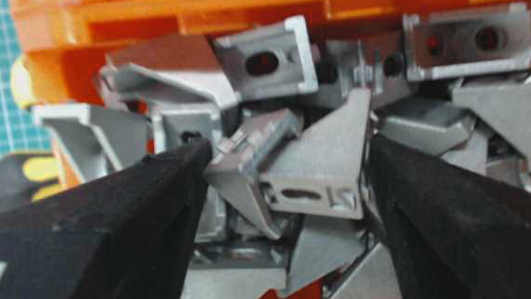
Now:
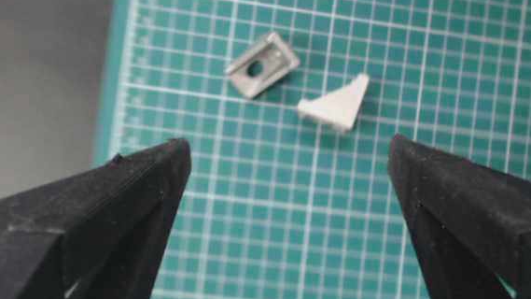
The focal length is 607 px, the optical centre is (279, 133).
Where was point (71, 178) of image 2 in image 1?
on the gripper
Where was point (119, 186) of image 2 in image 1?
on the gripper
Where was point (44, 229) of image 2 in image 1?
on the gripper
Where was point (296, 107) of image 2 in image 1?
out of view
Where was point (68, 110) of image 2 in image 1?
out of view
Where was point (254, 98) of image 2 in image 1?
out of view
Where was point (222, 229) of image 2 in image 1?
out of view
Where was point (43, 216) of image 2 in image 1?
on the gripper
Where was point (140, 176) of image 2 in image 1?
on the gripper
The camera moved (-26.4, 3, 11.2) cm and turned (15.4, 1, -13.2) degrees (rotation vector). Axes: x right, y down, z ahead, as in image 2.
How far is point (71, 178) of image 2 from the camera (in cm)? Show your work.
Match in image 1: it moves with the camera, so can't triangulate
Depth by eye ≈ 11.5 cm
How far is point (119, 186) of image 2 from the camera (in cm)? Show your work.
Match in image 1: it moves with the camera, so can't triangulate
Depth by eye ≈ 11.0 cm
